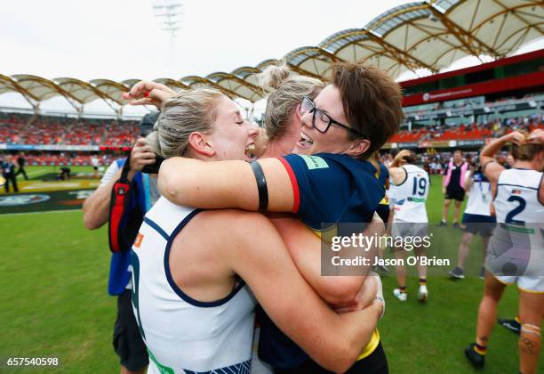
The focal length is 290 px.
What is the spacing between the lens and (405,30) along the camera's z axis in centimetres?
3067

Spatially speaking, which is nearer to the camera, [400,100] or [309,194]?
[309,194]

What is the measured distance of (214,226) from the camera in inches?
39.7

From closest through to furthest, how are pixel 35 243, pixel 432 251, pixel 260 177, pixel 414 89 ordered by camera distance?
pixel 260 177 → pixel 432 251 → pixel 35 243 → pixel 414 89

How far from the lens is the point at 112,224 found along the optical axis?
213 cm

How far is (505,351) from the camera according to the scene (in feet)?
11.4

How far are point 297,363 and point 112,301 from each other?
445 centimetres

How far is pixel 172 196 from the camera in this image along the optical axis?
1.06 metres

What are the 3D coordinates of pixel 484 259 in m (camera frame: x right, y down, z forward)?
(2.40, 0.82, 3.23)

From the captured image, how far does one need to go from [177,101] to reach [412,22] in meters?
35.1

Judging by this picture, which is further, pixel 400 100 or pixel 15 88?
pixel 15 88

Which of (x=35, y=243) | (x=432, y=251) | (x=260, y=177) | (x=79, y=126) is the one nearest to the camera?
(x=260, y=177)

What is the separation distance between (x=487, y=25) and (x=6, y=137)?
230 ft

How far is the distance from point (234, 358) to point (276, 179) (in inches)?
31.7

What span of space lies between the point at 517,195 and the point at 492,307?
1320 millimetres

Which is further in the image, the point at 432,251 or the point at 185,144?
the point at 432,251

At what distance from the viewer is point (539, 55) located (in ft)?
104

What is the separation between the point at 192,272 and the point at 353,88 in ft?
3.17

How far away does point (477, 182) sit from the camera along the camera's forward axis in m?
6.20

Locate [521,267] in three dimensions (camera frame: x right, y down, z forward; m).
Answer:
(2.61, 0.84, 3.00)

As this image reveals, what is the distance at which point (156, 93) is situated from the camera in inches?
84.9

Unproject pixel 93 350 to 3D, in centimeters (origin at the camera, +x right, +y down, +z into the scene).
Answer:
(-215, 197, 347)

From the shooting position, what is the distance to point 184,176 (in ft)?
3.37
